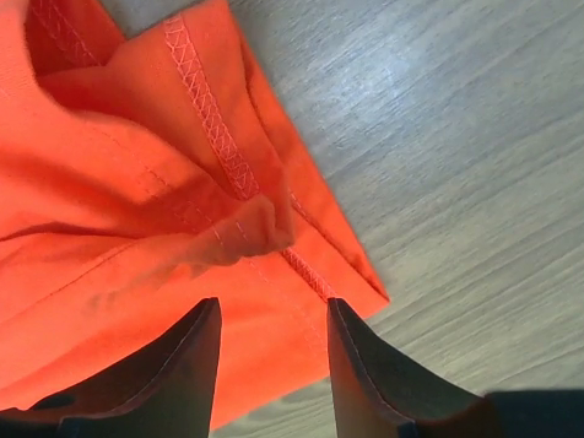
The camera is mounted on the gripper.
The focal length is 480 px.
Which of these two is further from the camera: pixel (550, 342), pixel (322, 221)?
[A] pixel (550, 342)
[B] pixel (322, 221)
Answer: [A]
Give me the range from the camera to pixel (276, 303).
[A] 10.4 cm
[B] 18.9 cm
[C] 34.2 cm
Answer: [B]
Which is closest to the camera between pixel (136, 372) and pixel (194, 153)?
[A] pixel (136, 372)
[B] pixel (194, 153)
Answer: [A]
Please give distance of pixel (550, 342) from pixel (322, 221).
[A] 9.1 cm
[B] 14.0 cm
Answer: [B]
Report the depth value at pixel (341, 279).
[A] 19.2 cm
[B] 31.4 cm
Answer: [A]
